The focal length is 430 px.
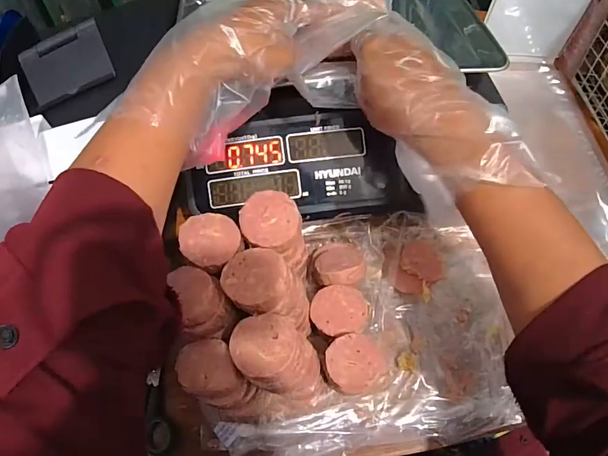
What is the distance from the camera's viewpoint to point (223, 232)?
0.981ft

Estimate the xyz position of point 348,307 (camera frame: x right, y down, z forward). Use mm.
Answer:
(36, 63, 336)

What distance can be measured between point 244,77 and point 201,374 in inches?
7.83

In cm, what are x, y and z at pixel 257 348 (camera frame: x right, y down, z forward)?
(-2.9, 7.4, 25.5)

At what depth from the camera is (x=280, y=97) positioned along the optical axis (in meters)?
0.40

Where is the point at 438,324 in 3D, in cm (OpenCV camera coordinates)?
(12.1, 8.5, 36.3)

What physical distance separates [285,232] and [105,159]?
0.14m

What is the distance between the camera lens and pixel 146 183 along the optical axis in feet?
0.71

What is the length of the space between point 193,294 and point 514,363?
0.21 m

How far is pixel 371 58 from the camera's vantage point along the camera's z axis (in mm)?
283

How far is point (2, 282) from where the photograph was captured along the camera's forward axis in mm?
160

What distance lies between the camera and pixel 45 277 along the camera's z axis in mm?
162

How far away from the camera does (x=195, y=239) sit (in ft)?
0.96

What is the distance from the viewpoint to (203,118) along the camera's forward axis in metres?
0.26

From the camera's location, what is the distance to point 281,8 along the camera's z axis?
281mm

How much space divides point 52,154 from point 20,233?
0.486 feet

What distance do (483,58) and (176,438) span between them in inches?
17.93

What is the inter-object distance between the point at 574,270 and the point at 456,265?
18.7cm
